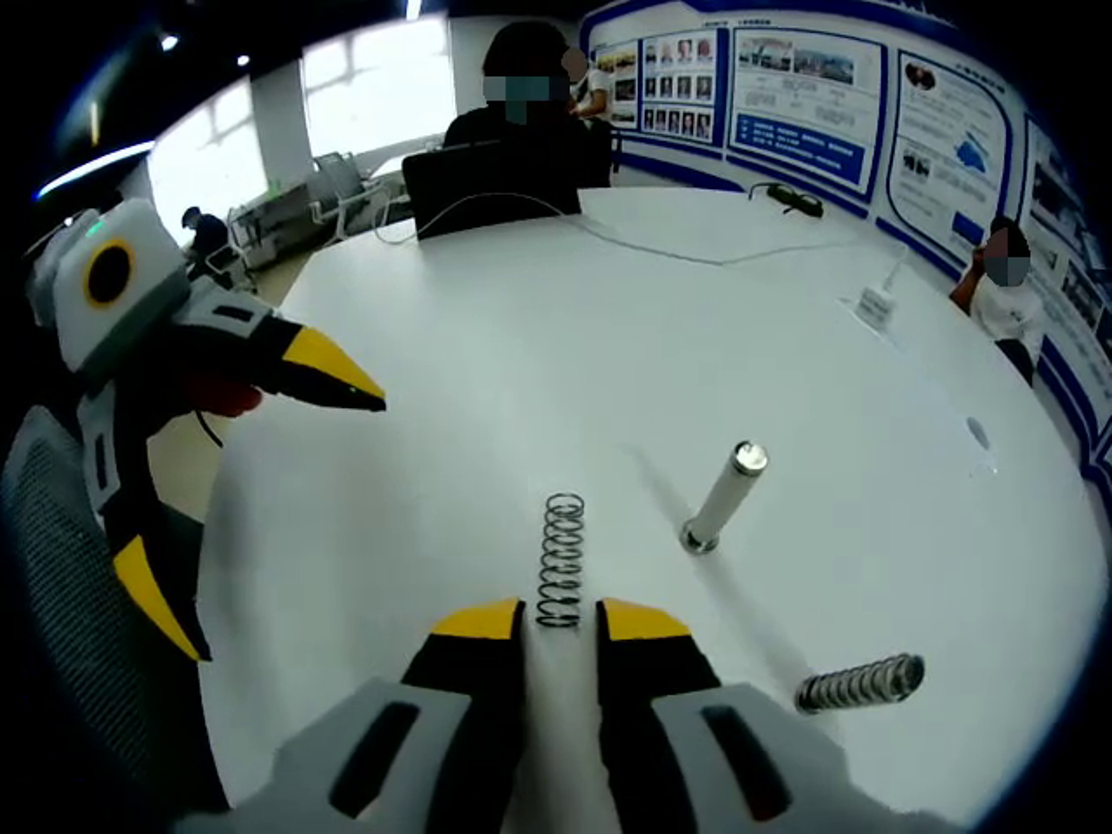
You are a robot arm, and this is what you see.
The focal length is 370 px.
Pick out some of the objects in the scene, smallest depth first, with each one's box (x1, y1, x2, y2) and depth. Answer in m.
- silver metal cylinder: [679, 441, 768, 554], 0.097 m
- metal spring: [535, 493, 584, 627], 0.129 m
- black laptop: [401, 141, 582, 240], 0.386 m
- office chair: [311, 153, 379, 245], 1.426 m

